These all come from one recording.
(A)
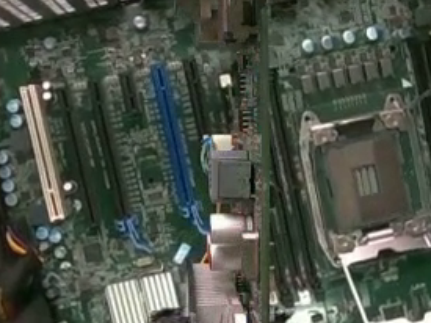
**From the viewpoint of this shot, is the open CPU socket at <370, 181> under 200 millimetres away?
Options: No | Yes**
No

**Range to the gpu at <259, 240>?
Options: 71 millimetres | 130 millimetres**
130 millimetres

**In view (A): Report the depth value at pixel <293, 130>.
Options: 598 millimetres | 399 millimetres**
399 millimetres

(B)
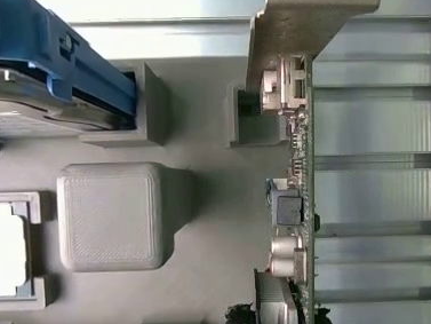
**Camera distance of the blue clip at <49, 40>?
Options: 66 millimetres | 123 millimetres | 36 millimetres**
123 millimetres

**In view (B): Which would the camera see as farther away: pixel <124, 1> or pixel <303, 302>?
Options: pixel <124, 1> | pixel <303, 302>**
pixel <124, 1>

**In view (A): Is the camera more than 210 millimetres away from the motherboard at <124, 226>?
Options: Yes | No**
Yes

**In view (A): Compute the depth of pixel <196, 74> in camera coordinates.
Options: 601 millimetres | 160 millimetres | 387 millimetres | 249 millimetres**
387 millimetres

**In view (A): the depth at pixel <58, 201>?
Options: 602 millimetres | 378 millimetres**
378 millimetres

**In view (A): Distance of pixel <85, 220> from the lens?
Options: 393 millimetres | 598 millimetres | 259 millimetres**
393 millimetres

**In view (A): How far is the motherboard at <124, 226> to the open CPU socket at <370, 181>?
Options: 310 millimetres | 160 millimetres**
160 millimetres

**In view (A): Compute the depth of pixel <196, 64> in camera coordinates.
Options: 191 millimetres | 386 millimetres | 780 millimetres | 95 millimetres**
386 millimetres

